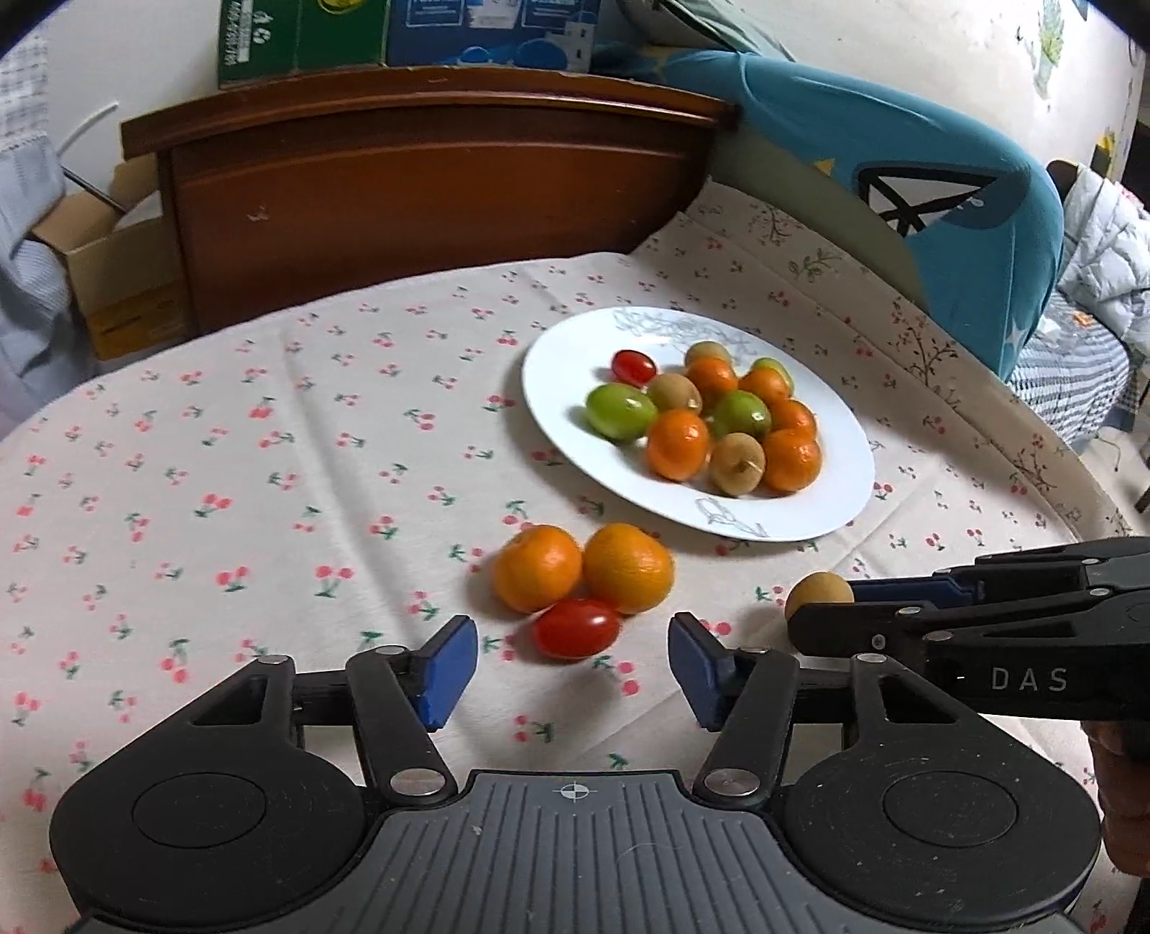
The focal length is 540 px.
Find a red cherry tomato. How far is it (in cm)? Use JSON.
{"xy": [573, 630], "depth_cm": 17.5}
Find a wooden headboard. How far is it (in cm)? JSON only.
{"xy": [313, 186], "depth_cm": 29.7}
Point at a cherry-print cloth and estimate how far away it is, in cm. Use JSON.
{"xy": [309, 481], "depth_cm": 21.9}
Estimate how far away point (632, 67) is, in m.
0.47
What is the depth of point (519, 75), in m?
0.29
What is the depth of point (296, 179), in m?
0.29
